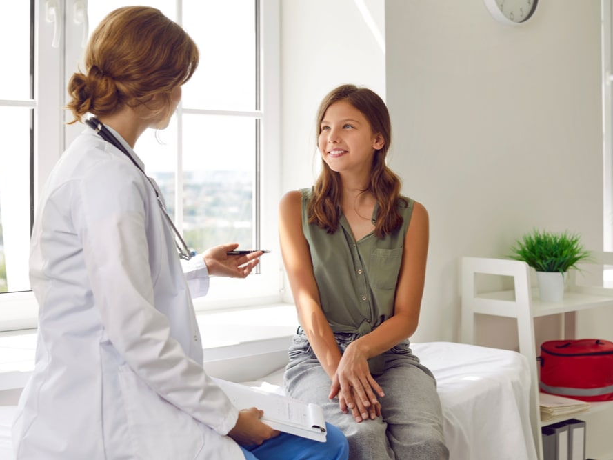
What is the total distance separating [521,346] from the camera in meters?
2.15

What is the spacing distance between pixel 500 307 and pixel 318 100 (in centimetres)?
92

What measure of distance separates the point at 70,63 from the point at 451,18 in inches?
49.1

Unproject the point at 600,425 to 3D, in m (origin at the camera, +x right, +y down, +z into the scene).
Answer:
(1.21, 0.80, 2.87)

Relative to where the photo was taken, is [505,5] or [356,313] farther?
[505,5]

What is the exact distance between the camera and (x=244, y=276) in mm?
1468

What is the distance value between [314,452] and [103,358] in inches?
16.1

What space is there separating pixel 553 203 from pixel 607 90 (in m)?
0.85

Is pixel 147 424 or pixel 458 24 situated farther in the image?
pixel 458 24

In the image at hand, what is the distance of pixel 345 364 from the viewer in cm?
152

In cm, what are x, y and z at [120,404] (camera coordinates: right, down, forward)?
(-27, 25, 100)

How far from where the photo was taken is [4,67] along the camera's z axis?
1992 mm

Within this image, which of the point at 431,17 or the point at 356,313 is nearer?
the point at 356,313

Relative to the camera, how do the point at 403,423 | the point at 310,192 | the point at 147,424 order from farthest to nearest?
1. the point at 310,192
2. the point at 403,423
3. the point at 147,424

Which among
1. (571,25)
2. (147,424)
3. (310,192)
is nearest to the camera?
(147,424)

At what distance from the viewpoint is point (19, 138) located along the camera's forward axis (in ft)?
6.62

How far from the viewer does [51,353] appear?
3.37 ft

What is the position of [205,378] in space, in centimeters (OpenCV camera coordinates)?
(-16, 23, 106)

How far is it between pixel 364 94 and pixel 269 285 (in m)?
0.96

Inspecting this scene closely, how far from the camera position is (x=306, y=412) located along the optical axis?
4.21 feet

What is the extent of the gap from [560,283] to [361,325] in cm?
98

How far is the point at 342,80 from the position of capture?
2.32 metres

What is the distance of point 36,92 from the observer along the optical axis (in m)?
2.01
